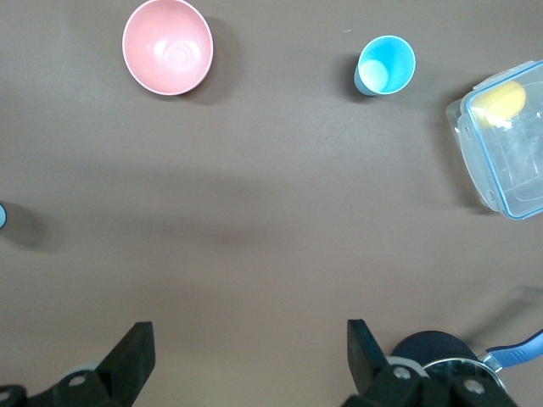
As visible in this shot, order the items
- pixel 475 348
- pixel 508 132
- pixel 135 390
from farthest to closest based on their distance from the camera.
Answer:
pixel 475 348
pixel 508 132
pixel 135 390

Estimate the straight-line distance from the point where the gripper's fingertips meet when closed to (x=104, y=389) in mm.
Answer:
75

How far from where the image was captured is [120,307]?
2.000 feet

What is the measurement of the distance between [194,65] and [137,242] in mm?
319

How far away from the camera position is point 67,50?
52.8 cm

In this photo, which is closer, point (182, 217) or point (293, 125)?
point (293, 125)

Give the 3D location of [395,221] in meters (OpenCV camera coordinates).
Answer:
(0.208, 0.029, 0.559)

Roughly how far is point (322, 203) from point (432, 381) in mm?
456

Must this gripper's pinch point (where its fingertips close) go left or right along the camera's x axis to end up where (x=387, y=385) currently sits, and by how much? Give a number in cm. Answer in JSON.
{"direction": "right", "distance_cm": 4.5}

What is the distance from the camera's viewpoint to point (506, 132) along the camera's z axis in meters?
0.48

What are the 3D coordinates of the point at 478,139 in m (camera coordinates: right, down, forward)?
(0.289, -0.092, 0.458)

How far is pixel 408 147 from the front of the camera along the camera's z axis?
0.54 meters

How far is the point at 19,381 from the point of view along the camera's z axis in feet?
2.13

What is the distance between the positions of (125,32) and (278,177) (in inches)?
12.38

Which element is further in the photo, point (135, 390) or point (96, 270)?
point (96, 270)

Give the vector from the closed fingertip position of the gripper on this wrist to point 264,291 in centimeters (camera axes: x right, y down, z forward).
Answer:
(-0.6, 9.6, 42.8)

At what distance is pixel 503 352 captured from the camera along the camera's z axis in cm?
51.1

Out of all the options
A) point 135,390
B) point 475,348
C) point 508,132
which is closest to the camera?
point 135,390

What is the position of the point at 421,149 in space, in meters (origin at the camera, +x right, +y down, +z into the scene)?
(0.242, -0.090, 0.535)

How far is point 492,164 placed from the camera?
19.04 inches

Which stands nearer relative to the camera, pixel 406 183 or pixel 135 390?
pixel 135 390

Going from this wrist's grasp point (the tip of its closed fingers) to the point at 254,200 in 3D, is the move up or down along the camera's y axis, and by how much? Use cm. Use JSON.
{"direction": "up", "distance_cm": 6.7}

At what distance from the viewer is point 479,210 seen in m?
0.55

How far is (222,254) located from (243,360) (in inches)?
8.43

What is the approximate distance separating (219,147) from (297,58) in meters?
0.19

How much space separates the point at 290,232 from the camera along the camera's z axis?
57.0 centimetres

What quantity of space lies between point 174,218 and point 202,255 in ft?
0.27
